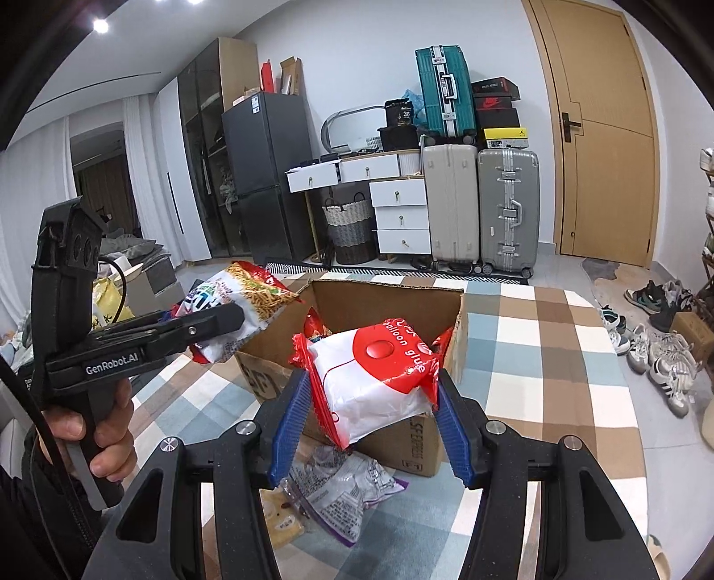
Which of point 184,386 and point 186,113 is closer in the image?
point 184,386

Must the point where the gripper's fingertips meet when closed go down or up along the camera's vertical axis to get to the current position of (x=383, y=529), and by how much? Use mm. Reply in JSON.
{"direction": "down", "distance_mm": 178}

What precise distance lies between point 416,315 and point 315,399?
26.8 cm

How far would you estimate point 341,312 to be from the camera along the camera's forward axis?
428 mm

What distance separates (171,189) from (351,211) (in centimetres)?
309.0

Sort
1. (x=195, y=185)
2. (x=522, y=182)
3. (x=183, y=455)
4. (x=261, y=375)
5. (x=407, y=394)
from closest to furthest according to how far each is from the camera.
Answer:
1. (x=183, y=455)
2. (x=407, y=394)
3. (x=261, y=375)
4. (x=522, y=182)
5. (x=195, y=185)

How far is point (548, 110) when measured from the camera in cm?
180.4

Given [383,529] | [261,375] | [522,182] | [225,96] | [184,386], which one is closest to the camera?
[383,529]

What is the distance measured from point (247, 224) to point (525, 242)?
9.596 feet

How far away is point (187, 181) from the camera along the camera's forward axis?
9.680 ft

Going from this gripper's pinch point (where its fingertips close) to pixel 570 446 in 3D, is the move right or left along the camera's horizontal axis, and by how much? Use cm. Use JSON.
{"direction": "right", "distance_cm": 6.1}

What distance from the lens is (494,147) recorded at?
1650 mm

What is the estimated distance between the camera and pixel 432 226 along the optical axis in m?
2.019

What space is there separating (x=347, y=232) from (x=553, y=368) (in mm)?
2271

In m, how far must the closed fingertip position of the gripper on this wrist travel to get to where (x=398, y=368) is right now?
0.015

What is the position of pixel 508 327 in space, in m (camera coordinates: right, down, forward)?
(0.248, 0.033, 0.449)

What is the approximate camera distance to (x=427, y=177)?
5.996 feet

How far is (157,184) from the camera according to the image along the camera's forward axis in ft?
9.646

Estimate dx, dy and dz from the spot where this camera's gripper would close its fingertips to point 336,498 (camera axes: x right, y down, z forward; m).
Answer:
(-0.031, 0.132, 0.071)

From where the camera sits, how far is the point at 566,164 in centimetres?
201.6

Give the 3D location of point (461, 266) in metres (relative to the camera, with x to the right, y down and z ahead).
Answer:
(0.705, -0.334, 2.034)

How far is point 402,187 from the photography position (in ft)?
6.428

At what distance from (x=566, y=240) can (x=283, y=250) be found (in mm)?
3154

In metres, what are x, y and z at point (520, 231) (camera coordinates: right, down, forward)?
(1.090, -0.563, 1.728)

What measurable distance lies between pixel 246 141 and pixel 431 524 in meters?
3.274

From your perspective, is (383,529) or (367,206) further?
(367,206)

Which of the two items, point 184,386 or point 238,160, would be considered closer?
point 184,386
